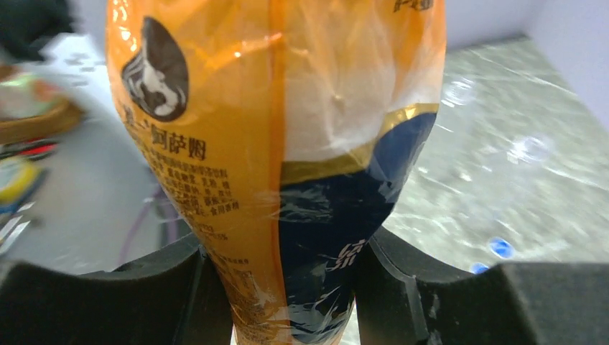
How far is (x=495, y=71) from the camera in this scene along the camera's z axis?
670 mm

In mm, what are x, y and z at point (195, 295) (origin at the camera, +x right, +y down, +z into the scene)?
(-30, 33, 82)

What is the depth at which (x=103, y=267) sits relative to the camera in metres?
0.553

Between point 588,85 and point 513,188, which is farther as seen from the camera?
point 588,85

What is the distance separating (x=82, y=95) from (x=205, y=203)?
1.314 feet

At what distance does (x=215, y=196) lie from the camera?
0.061 metres

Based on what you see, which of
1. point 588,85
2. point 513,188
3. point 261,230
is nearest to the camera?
point 261,230

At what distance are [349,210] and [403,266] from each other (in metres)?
0.021

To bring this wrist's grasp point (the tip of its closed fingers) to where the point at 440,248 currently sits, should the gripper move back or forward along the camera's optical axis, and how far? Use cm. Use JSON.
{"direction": "forward", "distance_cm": 34.5}

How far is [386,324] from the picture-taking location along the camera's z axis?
0.249 feet

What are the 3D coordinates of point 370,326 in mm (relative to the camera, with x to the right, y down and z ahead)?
(19, 47, 95)

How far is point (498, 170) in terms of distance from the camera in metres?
0.550

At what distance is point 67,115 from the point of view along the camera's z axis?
72.2cm

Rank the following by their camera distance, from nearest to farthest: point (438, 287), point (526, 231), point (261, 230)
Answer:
point (438, 287) → point (261, 230) → point (526, 231)

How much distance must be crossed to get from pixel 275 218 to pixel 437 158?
57.0 cm

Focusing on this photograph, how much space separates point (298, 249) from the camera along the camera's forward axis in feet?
0.241

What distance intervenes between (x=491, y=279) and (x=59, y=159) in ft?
2.942

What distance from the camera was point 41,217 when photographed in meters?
0.630

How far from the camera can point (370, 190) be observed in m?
0.066

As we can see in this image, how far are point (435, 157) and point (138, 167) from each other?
60.6 centimetres

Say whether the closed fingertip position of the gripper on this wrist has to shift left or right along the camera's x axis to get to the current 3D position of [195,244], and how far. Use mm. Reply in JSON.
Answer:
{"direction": "left", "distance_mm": 28}

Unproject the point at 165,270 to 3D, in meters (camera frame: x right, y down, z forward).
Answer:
(-0.033, 0.023, 0.071)

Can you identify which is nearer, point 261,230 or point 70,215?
point 261,230

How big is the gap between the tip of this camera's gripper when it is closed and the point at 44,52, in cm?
35.2

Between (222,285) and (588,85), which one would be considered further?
(588,85)

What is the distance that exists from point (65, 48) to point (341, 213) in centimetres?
40.8

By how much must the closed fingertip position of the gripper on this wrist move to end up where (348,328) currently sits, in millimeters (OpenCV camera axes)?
(62, 212, 306)
